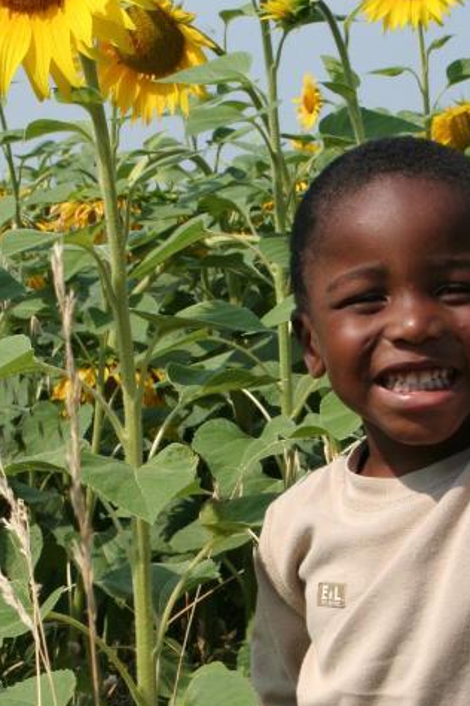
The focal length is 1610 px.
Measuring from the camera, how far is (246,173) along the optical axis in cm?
438

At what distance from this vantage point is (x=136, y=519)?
76.4 inches

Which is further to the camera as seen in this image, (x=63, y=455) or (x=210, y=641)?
(x=210, y=641)

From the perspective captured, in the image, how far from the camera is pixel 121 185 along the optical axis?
3.95m

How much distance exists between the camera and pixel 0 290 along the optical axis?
2.14m

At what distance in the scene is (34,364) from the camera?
6.50 feet

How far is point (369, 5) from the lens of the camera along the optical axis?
15.4 ft

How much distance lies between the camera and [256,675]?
1.90m

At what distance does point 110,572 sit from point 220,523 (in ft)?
1.05

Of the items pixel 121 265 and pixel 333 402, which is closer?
pixel 121 265

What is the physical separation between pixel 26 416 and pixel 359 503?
5.77 feet

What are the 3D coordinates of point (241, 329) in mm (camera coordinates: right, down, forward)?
(10, -36, 2433)

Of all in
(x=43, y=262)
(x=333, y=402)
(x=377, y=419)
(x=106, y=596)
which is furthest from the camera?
(x=43, y=262)

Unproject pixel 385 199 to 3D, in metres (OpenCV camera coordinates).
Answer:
(0.15, -0.15, 1.63)

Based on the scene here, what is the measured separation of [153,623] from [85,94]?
661 mm

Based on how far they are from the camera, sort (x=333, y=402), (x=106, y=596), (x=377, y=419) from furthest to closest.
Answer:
1. (x=106, y=596)
2. (x=333, y=402)
3. (x=377, y=419)

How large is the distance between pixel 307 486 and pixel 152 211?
7.55 ft

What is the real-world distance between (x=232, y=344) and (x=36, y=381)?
1.21 meters

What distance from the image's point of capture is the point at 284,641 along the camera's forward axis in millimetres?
1853

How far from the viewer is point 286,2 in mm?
3000

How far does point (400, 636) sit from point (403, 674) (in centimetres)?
4

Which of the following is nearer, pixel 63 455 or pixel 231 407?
pixel 63 455

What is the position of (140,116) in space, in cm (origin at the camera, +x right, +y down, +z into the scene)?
(-20, -51, 353)
